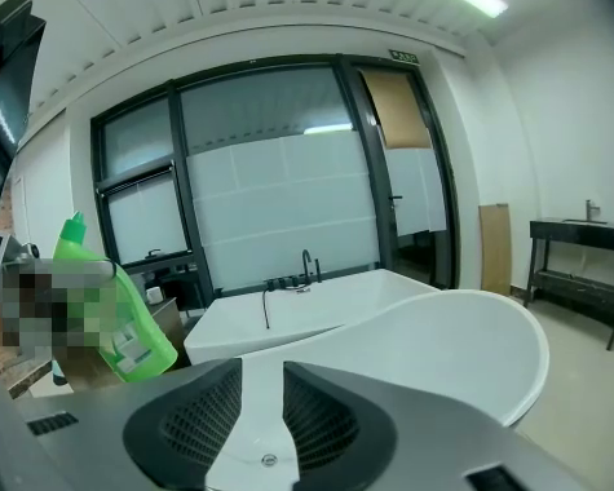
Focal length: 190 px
- the spot at 340,283 depth estimate: 153 centimetres
- more remote of the spot at 434,162 and the spot at 247,159: the spot at 434,162
- the spot at 175,244 distance from lens: 137 centimetres
- the spot at 210,323 depth value: 103 centimetres
- range to the spot at 353,182: 165 centimetres
